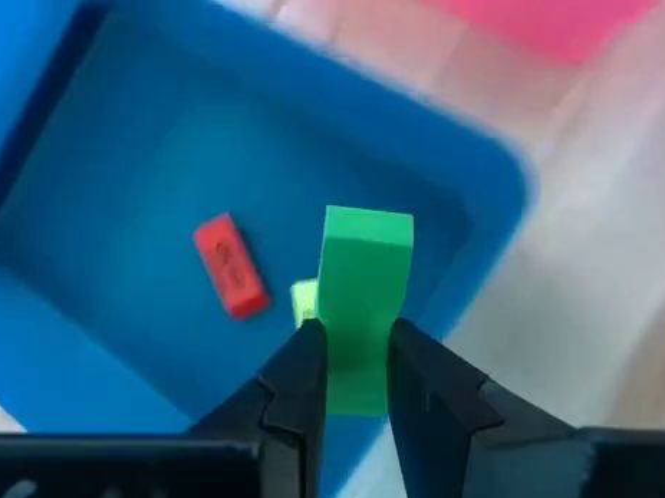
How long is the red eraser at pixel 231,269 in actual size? 0.052 meters
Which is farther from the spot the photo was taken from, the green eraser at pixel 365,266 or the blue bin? the blue bin
